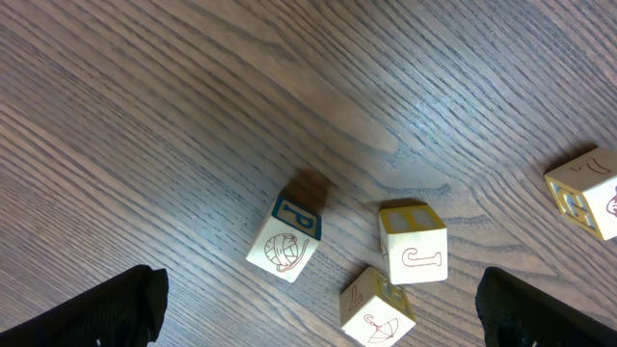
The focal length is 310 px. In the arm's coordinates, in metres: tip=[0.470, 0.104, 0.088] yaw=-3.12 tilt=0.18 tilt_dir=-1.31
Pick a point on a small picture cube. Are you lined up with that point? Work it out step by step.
Small picture cube: pixel (285, 242)
Going straight down, the gripper lands at: (314, 187)
Gap right in the picture ≈ -0.013 m
Gap up in the picture ≈ -0.020 m
Picture right, in the arm's axes = (cos(yaw), sin(yaw)) = (cos(-3.12), sin(-3.12)) = (-1.000, -0.022)
Picture up, in the arm's axes = (-sin(yaw), cos(yaw)) = (0.022, -1.000)
Move = gap right × picture right + gap up × picture up = -0.013 × (-1.000, -0.022) + (-0.020) × (0.022, -1.000) = (0.013, 0.020) m
Goal = tip + move = (0.470, 0.104) + (0.013, 0.020) = (0.483, 0.124) m
Distance to move = √(0.013² + 0.020²) = 0.024 m
Lined up (within 0.02 m)? 0.024 ≥ 0.02, so no
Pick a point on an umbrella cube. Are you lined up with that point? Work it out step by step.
Umbrella cube: pixel (378, 318)
Going straight down, the gripper lands at: (314, 187)
Gap right in the picture ≈ 0.038 m
Gap up in the picture ≈ -0.066 m
Picture right, in the arm's axes = (cos(yaw), sin(yaw)) = (cos(-3.12), sin(-3.12)) = (-1.000, -0.022)
Picture up, in the arm's axes = (-sin(yaw), cos(yaw)) = (0.022, -1.000)
Move = gap right × picture right + gap up × picture up = 0.038 × (-1.000, -0.022) + (-0.066) × (0.022, -1.000) = (-0.039, 0.065) m
Goal = tip + move = (0.470, 0.104) + (-0.039, 0.065) = (0.431, 0.169) m
Distance to move = √((-0.039)² + 0.065²) = 0.076 m
Lined up (within 0.02 m)? 0.076 ≥ 0.02, so no
